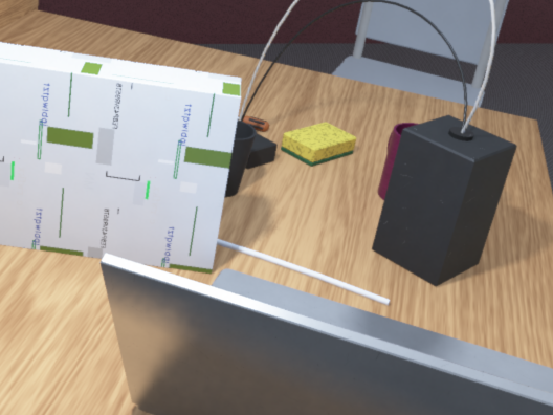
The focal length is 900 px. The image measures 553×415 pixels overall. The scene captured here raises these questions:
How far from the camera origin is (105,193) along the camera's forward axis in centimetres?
90.8

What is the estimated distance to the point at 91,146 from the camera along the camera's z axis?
88.3 centimetres

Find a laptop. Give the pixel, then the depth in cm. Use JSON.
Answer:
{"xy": [333, 373], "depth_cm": 58.5}

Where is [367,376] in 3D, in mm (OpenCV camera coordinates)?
(57, 107, 573)

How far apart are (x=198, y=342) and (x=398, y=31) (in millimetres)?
2317

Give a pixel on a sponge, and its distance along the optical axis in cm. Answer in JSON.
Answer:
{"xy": [317, 144], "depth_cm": 125.0}

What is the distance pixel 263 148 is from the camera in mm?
1206

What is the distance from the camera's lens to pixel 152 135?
88.0cm

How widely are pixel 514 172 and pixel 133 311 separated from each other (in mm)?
877

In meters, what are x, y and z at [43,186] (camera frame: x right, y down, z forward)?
(-0.237, -0.022, 0.901)

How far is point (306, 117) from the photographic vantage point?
140.6 cm

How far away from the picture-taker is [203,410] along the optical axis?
70.7cm

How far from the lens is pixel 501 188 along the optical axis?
1028mm

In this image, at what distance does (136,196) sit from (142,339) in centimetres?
29.3

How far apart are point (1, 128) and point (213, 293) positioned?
409mm

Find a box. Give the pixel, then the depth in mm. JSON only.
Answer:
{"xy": [83, 153], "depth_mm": 886}

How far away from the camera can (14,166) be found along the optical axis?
0.890 metres
